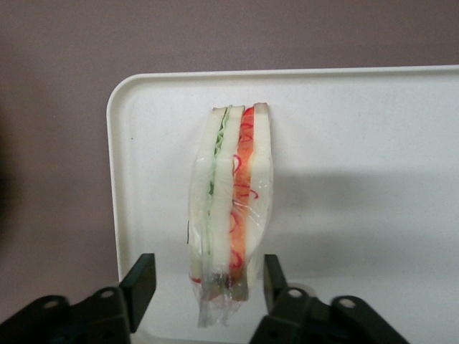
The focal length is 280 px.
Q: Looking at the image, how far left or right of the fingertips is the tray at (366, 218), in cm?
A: 12.7 centimetres right
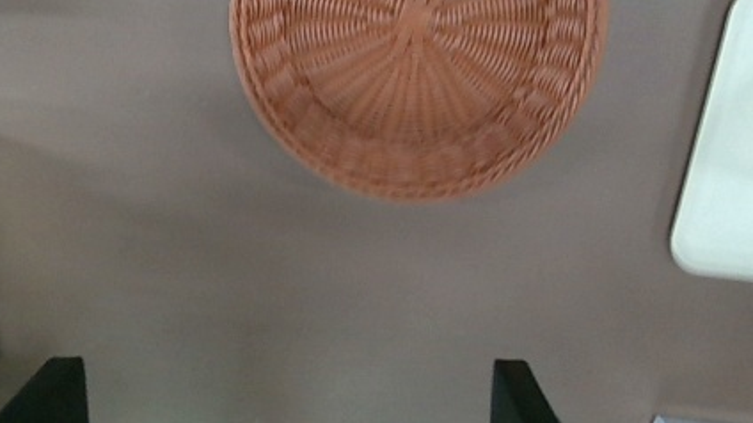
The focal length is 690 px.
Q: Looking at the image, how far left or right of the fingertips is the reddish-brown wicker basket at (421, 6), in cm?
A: 7.8 centimetres right
